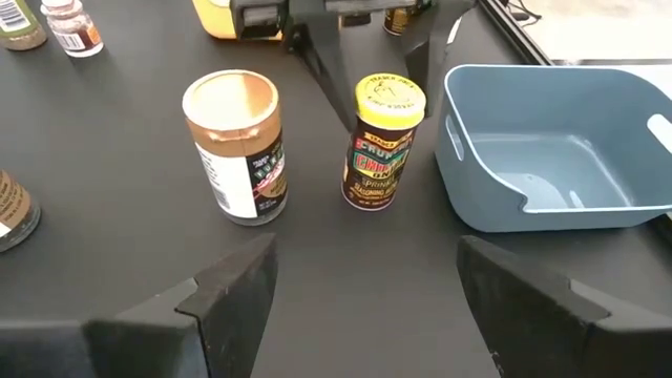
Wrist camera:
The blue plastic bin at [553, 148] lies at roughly 36.3 centimeters from the camera.
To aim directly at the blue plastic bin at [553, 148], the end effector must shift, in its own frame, down.
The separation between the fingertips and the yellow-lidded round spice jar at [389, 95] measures 14.6 centimeters.
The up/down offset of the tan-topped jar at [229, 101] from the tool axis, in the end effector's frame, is 3.4 centimeters up.
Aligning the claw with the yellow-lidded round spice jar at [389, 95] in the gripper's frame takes 2.4 centimeters right and 3.6 centimeters up.
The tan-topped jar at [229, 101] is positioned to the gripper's left.
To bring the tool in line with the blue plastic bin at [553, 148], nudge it right.
